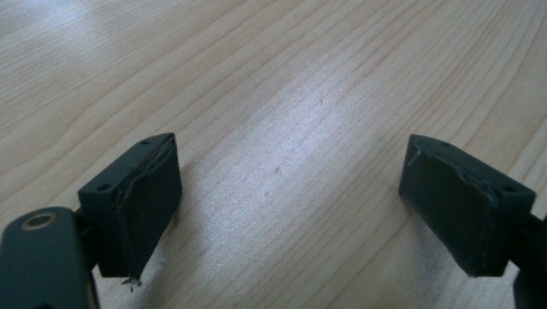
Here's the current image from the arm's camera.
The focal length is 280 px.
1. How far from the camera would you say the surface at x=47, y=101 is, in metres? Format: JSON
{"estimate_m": 0.117}
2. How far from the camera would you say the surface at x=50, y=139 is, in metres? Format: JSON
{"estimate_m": 0.110}
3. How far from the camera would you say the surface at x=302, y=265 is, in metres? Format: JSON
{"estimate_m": 0.093}
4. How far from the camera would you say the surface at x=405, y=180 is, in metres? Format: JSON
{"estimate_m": 0.091}
